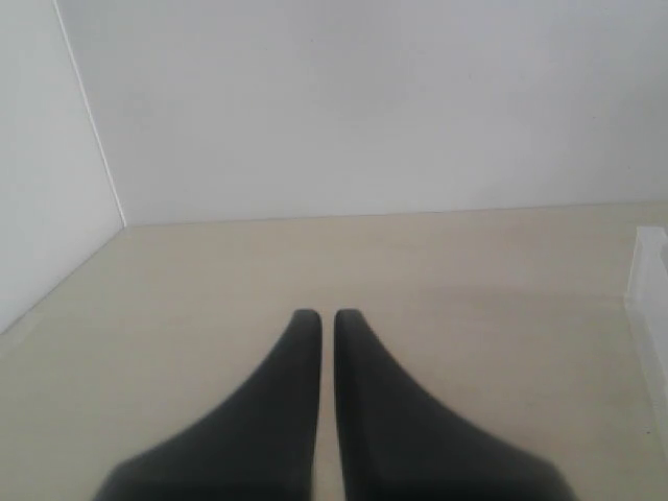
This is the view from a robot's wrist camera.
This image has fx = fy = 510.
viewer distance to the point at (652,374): 37.3 cm.
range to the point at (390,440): 6.4 cm.
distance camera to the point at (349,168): 63.2 cm.
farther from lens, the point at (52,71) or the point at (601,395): The point at (52,71).
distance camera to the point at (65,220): 59.6 cm.
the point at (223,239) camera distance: 64.4 cm.
